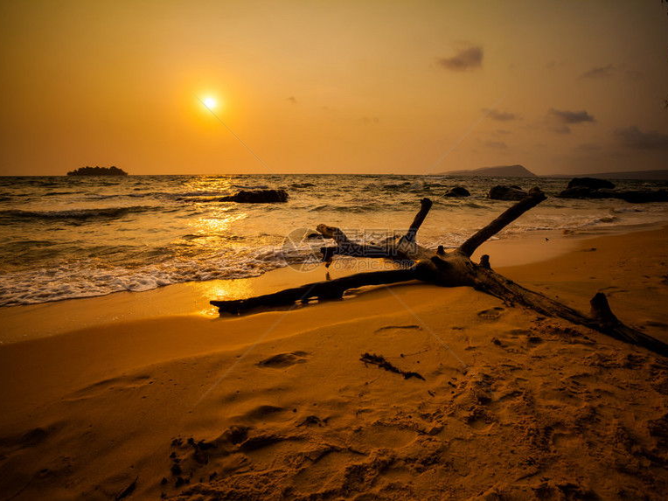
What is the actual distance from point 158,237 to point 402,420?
9.77 metres

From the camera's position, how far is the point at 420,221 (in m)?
6.58

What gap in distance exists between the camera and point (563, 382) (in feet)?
7.08

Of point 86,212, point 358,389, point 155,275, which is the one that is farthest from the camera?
point 86,212

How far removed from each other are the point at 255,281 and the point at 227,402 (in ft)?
12.0

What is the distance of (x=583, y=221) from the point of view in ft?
40.2

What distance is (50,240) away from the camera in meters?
9.31

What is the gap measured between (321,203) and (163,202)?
36.3ft

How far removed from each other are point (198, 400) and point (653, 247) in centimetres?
946

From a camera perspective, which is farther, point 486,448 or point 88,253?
point 88,253

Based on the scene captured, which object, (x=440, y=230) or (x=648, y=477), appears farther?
(x=440, y=230)

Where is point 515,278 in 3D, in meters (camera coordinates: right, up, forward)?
(3.20, -0.49, 5.08)

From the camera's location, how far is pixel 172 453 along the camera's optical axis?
6.00 feet

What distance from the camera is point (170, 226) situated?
11.9 m

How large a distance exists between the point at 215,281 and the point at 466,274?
4.45m

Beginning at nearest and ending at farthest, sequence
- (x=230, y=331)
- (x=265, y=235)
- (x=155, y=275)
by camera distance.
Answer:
(x=230, y=331) < (x=155, y=275) < (x=265, y=235)

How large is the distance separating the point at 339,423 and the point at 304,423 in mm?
231

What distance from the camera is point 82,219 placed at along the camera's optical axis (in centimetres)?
1401

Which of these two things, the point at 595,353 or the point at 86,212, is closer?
the point at 595,353

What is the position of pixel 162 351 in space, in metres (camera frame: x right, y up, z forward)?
(-1.79, -1.05, 3.23)

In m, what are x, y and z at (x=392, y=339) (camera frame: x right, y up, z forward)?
(0.60, -0.91, 3.02)

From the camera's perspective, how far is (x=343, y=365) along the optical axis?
262 cm

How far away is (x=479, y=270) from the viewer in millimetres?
4328
